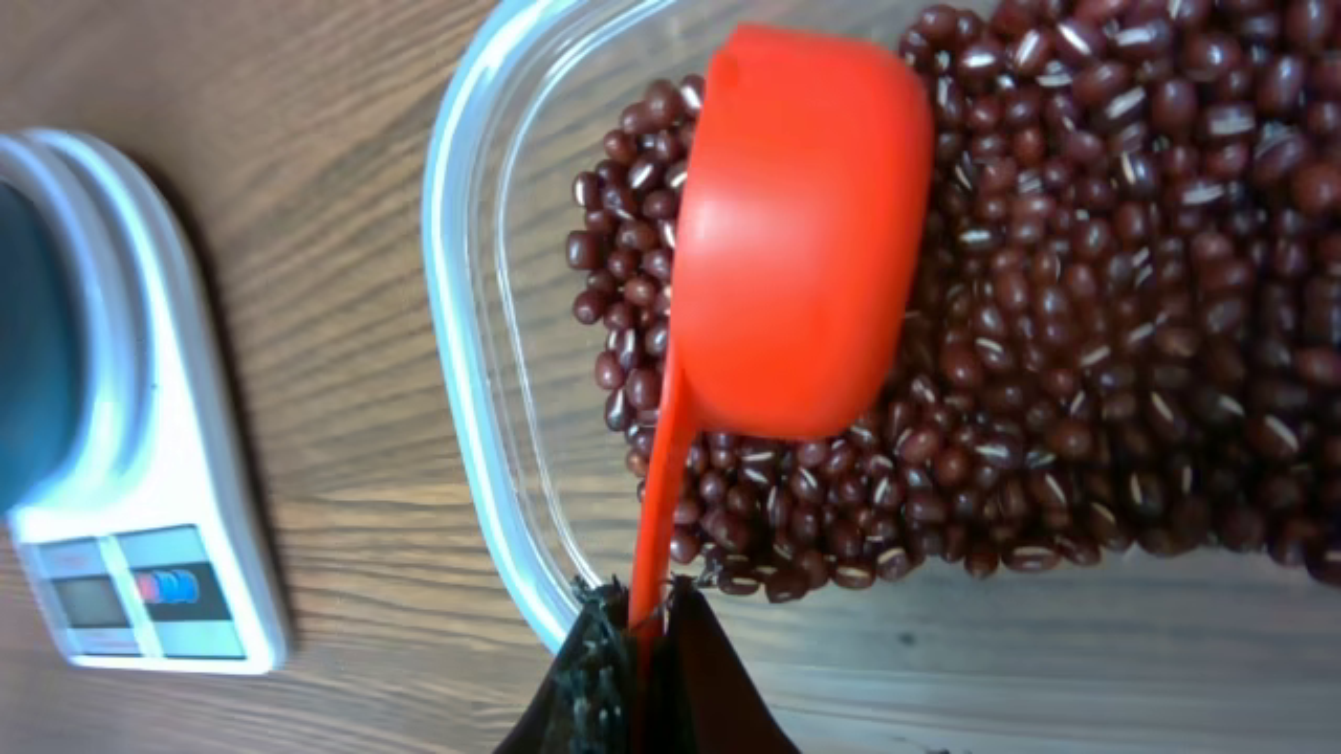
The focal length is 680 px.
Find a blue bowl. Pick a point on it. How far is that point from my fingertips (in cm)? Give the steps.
Where the fingertips would meet: at (663, 624), depth ≈ 9.5 cm
Blue bowl: at (38, 336), depth ≈ 21.2 cm
Forward = object depth - fingertip depth = 21.2 - 9.5 = 11.7 cm
Right of the fingertips ≈ -19.7 cm
Down from the fingertips ≈ -4.7 cm
Total distance = sqrt(forward^2 + right^2 + down^2) = sqrt(11.7^2 + (-19.7)^2 + (-4.7)^2) = 23.4 cm
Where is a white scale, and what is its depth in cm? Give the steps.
Location: (133, 526)
Edges: (38, 132), (172, 668)
Size in the image = sqrt((172 - 38)^2 + (668 - 132)^2) = 552 px
Real size ≈ 21.2 cm
Depth = focal length * real size / size in the image = 680 * 21.2 / 552 = 26.1 cm
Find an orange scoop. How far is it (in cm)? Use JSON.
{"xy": [803, 206], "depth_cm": 8.4}
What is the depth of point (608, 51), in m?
0.172
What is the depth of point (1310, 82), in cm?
9.3
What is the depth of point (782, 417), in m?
0.092
